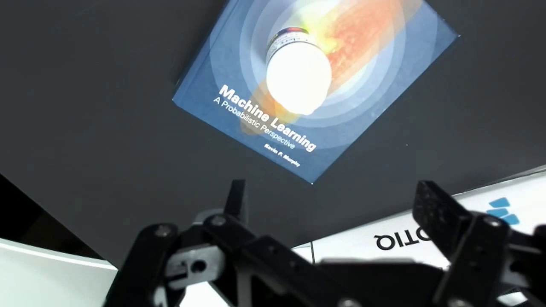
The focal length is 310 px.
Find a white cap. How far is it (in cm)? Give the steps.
Position in the image: (298, 78)
Opposite edges: (275, 52), (323, 100)
Apparent span = √((323 - 275)² + (100 - 52)²) = 68 px
Physical span ≈ 5.4 cm
Depth = focal length · physical span / apparent span = 310 · 5.4 / 68 = 24.6 cm
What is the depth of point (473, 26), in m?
0.358
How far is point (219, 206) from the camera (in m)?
0.502
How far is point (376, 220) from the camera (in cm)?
53.1
